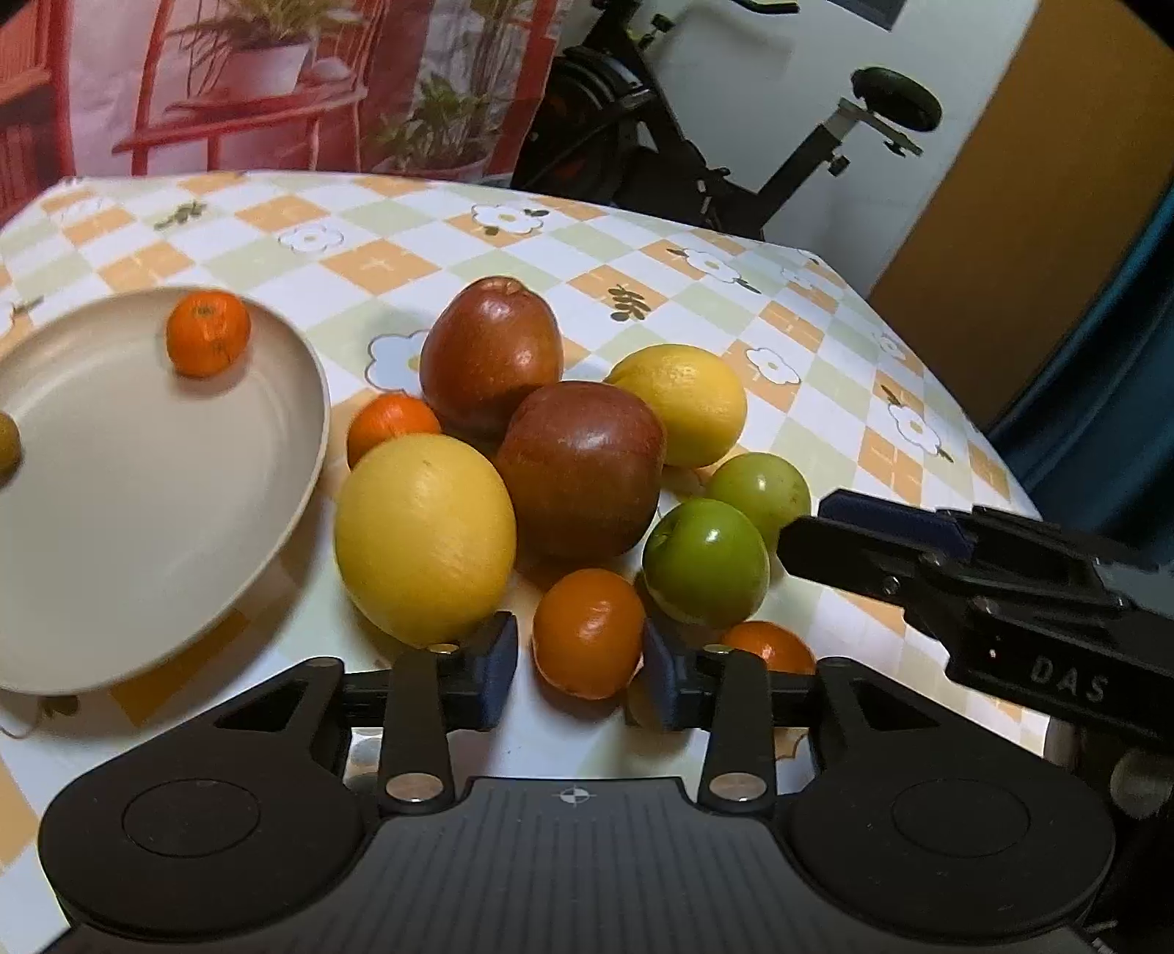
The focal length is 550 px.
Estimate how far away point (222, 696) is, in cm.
13.5
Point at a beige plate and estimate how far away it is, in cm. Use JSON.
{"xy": [156, 488], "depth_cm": 16.2}
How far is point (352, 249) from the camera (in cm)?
30.3
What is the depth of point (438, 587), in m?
0.14
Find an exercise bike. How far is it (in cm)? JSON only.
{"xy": [580, 150], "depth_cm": 117.6}
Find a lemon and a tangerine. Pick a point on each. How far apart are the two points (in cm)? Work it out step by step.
Lemon: at (425, 534), depth: about 13.8 cm
Tangerine: at (588, 621), depth: about 14.6 cm
Offset in the image plane: about 4.8 cm
Depth offset = 14.6 - 13.8 = 0.8 cm
Distance = sqrt(offset in the image plane^2 + depth offset^2) = sqrt(4.8^2 + 0.8^2) = 4.9 cm
